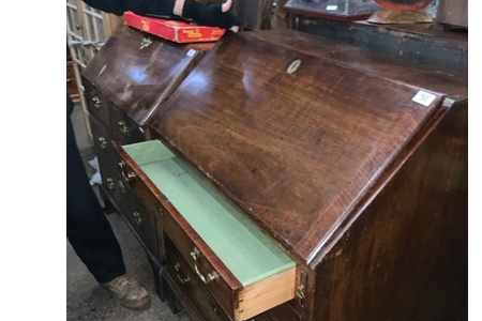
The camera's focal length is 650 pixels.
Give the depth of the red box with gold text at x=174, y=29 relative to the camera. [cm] 229.5 centimetres
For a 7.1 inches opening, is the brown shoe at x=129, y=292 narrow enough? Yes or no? yes
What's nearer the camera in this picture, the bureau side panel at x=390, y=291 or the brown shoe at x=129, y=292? the bureau side panel
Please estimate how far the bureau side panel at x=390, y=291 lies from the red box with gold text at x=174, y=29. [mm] 1217 millimetres
